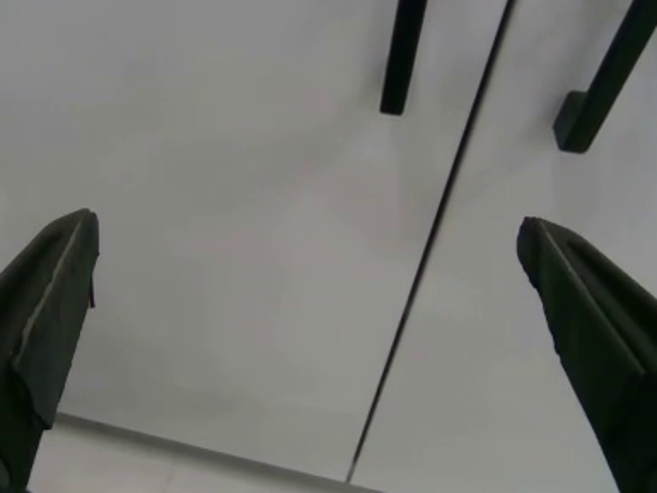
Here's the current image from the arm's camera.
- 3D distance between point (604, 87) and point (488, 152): 2.7 inches.
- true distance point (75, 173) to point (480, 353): 12.1 inches.
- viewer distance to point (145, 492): 26.0 inches.
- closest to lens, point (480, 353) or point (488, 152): Point (488, 152).
